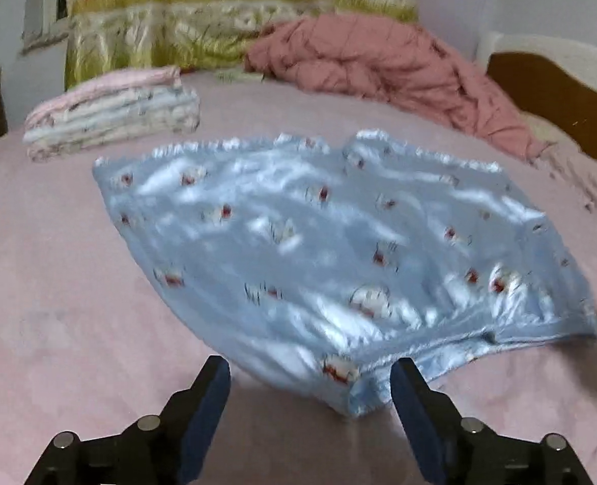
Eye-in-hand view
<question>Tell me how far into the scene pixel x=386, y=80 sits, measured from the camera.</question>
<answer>Estimated at 34.4 inches.</answer>
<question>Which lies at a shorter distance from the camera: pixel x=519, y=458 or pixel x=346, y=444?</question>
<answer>The closer one is pixel x=519, y=458.</answer>
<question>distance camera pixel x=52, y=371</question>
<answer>Depth: 5.2 inches.</answer>
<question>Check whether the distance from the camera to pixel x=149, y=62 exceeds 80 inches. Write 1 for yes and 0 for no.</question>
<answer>0</answer>
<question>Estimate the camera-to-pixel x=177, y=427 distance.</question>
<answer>Pixel x=177, y=427 sits about 2.6 inches away.</answer>
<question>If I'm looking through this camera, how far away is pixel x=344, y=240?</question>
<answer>9.7 inches.</answer>
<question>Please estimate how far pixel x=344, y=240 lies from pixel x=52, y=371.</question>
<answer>Straight line: 9.1 inches.</answer>
